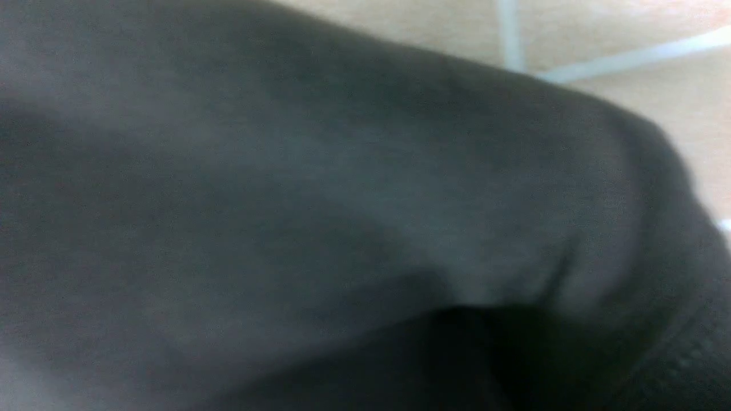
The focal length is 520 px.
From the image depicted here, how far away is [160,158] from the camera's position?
0.075 metres

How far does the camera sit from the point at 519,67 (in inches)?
2.82

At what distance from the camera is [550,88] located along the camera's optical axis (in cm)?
7.1

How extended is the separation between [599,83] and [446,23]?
0.023m

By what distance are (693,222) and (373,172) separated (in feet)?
0.164

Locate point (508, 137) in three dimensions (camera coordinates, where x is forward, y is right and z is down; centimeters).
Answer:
(7.2, 1.8, -1.1)

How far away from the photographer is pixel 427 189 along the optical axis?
0.075 m

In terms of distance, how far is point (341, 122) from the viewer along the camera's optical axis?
0.071 metres

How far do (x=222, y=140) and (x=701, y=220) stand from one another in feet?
0.240

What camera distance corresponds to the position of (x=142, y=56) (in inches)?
2.67

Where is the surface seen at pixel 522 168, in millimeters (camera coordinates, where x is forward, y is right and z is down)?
(74, 21, -7)

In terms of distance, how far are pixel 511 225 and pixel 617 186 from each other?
1.6cm

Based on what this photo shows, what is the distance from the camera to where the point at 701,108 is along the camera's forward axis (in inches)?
2.93

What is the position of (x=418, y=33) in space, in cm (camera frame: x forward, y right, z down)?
(7.0, 0.6, -2.4)

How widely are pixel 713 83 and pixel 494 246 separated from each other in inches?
1.49

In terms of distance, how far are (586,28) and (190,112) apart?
5.4 centimetres

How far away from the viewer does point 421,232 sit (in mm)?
79

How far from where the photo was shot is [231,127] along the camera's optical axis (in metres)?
0.071
